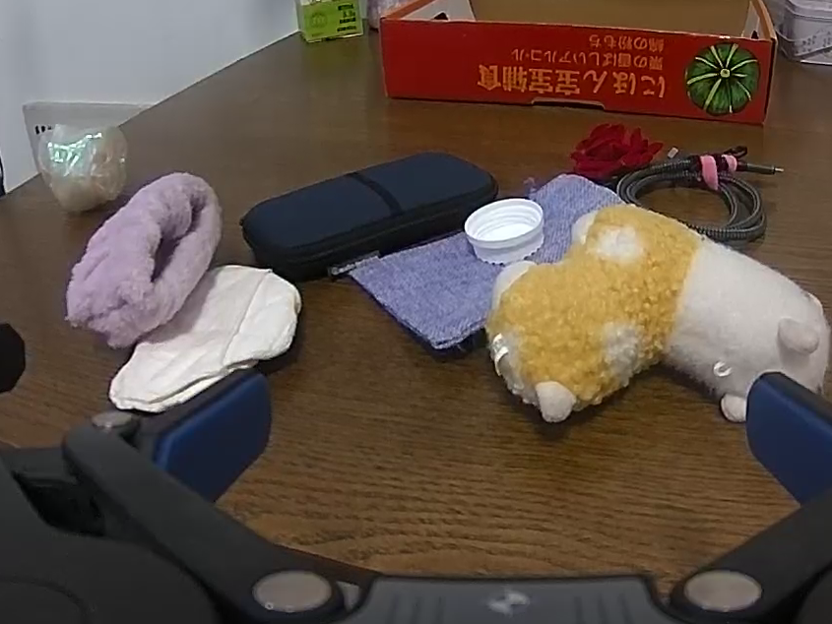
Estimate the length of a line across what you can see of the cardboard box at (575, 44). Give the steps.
Physical size ~ 32.2 cm
Edge pixels: (380, 30), (772, 59)
Apparent size = sqrt((772 - 380)**2 + (59 - 30)**2) = 393 px
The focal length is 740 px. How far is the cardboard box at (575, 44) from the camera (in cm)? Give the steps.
Distance = focal length * physical size / apparent size = 740 * 32.2 / 393 = 60.6 cm
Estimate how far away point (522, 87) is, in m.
0.597
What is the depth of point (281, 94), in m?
0.665
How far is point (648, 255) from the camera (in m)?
0.280
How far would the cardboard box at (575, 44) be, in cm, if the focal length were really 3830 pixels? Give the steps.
Distance = focal length * physical size / apparent size = 3830 * 32.2 / 393 = 313.8 cm
